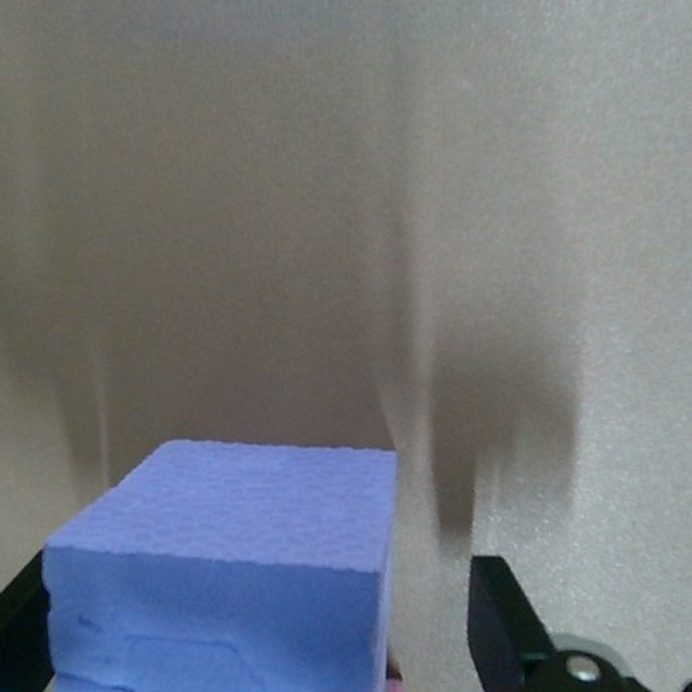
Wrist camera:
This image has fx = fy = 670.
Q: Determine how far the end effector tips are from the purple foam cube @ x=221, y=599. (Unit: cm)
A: 5.7
